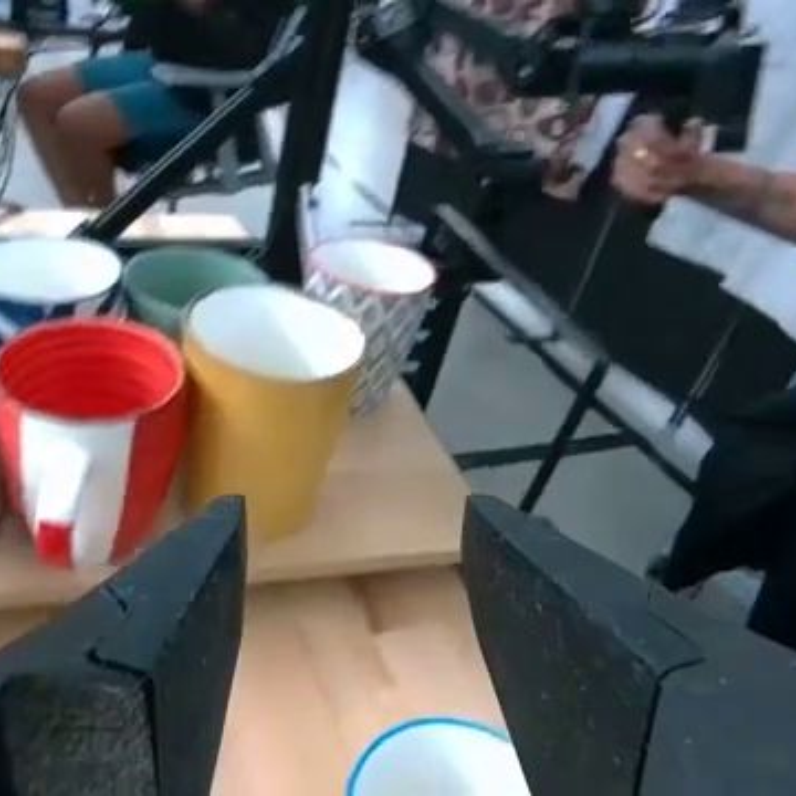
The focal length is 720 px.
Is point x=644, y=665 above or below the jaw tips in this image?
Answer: Point x=644, y=665 appears below the jaw tips in the image.
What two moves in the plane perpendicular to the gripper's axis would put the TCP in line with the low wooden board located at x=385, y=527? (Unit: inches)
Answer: The sideways and vertical offset from the gripper's axis to the low wooden board located at x=385, y=527 is 1.6 inches to the right and 6.4 inches down.
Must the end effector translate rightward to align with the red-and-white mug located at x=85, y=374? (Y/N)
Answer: N
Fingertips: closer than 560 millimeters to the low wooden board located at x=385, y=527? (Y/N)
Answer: Y
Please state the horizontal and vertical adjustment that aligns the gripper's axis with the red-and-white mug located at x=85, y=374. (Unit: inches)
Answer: Move the gripper 4.7 inches to the left and 2.1 inches down.
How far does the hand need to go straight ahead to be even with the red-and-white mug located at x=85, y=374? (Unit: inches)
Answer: Still 9.8 inches.
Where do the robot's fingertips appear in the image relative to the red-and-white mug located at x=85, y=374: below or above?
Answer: In the image, the robot's fingertips are below the red-and-white mug located at x=85, y=374.
